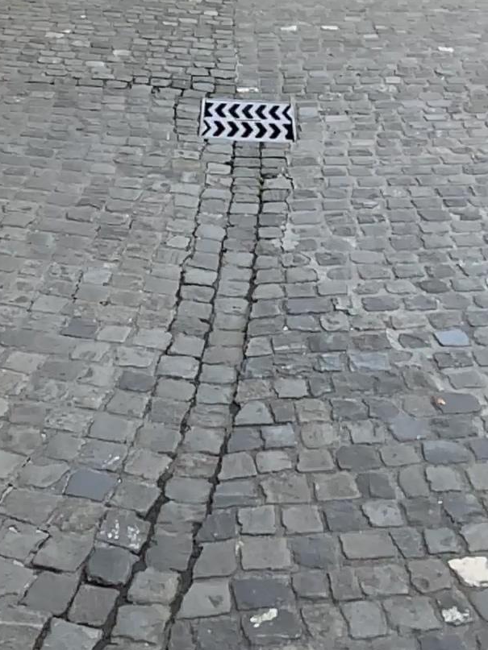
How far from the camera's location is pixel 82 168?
14.3ft

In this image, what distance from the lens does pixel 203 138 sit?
471cm

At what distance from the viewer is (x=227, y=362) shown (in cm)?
325

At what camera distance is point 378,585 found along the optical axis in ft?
8.06

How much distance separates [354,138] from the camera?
4738mm

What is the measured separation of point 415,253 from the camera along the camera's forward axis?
3.84 meters

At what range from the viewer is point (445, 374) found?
3.19m

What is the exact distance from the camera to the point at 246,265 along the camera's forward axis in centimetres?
376

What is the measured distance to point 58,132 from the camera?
15.3ft
